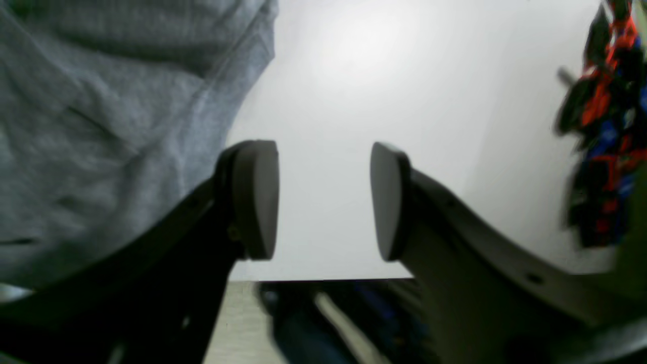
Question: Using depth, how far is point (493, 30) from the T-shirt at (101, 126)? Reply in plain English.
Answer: A string stretched from point (493, 30) to the T-shirt at (101, 126) would measure 14.8 inches.

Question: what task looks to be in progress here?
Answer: It looks like handling or folding fabric on a white table, though the gripper isn't clearly holding anything.

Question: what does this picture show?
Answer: A gripper's two dark fingers are over a white surface, with blue-grey fabric on the left and a dark red, blue and black patterned item at the right edge.

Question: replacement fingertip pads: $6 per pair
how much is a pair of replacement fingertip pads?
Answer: A pair costs $6.

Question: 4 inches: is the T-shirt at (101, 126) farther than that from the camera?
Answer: Yes

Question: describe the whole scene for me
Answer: A white tabletop fills the middle of the view, with two black gripper fingers reaching in from the bottom. Wrinkled blue-grey fabric lies on the left, and something dark with red and blue patterning is at the right edge. Below the table edge there are blurry dark shapes against a beige floor.

